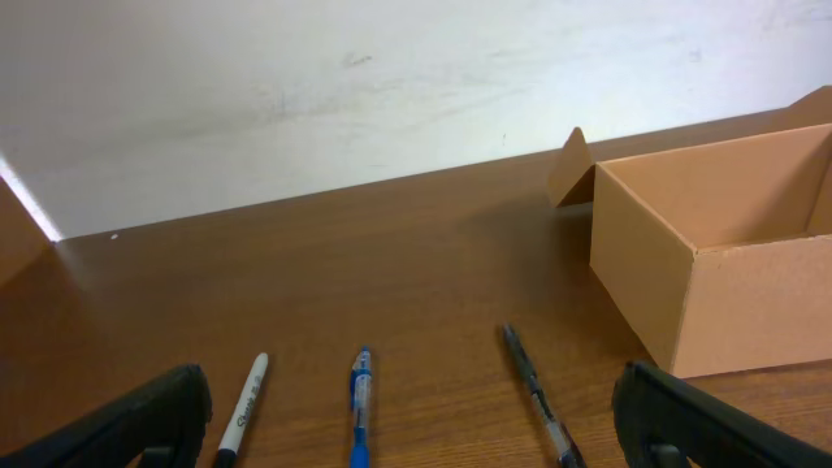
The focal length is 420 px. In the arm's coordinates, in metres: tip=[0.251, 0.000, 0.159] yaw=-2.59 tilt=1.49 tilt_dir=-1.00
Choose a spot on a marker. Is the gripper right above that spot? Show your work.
Marker: at (232, 437)
Spot straight below the gripper: below the image
Gap right in the image ≈ -0.150 m
Gap up in the image ≈ 0.103 m
Image right, in the arm's axes = (cos(yaw), sin(yaw)) = (cos(-2.59), sin(-2.59)) = (-0.852, -0.524)
Image up, in the arm's axes = (-sin(yaw), cos(yaw)) = (0.524, -0.852)
Move = gap right × image right + gap up × image up = -0.150 × (-0.852, -0.524) + 0.103 × (0.524, -0.852) = (0.182, -0.009) m
Target = tip + move = (0.251, 0.000) + (0.182, -0.009) = (0.433, -0.009) m
Length of the move = √(0.182² + (-0.009)²) = 0.182 m
Lined up (within 0.02 m)? 0.182 ≥ 0.02, so no
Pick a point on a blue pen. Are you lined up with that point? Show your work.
Blue pen: at (362, 375)
Spot straight below the gripper: below the image
Gap right in the image ≈ -0.067 m
Gap up in the image ≈ 0.146 m
Image right, in the arm's axes = (cos(yaw), sin(yaw)) = (cos(-2.59), sin(-2.59)) = (-0.852, -0.524)
Image up, in the arm's axes = (-sin(yaw), cos(yaw)) = (0.524, -0.852)
Move = gap right × image right + gap up × image up = -0.067 × (-0.852, -0.524) + 0.146 × (0.524, -0.852) = (0.134, -0.089) m
Target = tip + move = (0.251, 0.000) + (0.134, -0.089) = (0.385, -0.089) m
Length of the move = √(0.134² + (-0.089)²) = 0.161 m
Lined up (within 0.02 m)? 0.161 ≥ 0.02, so no
